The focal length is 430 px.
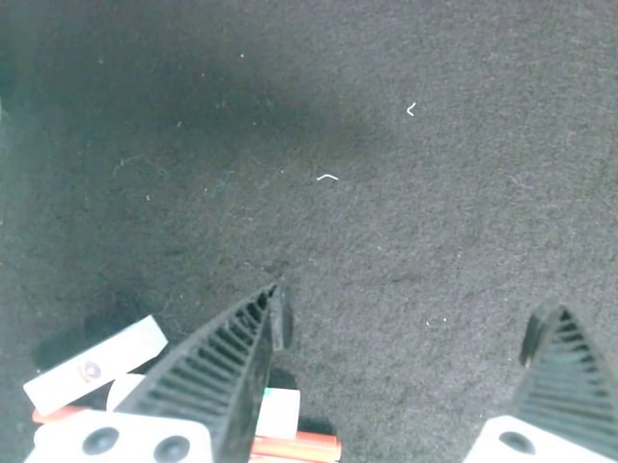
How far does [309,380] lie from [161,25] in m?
0.174

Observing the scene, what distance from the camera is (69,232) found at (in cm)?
20.2

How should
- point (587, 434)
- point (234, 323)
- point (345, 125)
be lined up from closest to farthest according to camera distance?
1. point (587, 434)
2. point (234, 323)
3. point (345, 125)

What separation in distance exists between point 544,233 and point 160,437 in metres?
0.180

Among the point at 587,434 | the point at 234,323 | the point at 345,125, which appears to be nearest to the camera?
the point at 587,434

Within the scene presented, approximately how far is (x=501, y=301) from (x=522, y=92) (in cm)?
9.4

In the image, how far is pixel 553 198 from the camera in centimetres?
19.5

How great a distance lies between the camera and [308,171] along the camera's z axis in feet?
0.646

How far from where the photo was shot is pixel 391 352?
0.668 ft

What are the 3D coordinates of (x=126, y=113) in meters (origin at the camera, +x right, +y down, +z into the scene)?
(-0.088, -0.053, 0.196)

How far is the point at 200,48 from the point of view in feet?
0.634

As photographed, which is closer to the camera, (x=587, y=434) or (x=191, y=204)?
(x=587, y=434)

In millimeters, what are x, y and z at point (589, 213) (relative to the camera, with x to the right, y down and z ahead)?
(119, -8, 195)

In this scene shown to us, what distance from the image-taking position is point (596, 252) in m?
0.196

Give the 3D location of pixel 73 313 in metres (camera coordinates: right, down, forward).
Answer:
(-0.116, 0.038, 0.206)

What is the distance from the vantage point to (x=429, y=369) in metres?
0.204

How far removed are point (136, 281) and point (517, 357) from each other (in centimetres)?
18.0

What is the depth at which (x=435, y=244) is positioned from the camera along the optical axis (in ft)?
0.651

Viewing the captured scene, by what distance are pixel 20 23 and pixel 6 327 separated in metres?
0.141

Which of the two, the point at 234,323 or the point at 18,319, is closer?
the point at 234,323

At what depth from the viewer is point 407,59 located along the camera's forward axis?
19.1 cm

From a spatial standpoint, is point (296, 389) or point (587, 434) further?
point (296, 389)

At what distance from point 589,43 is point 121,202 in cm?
21.9
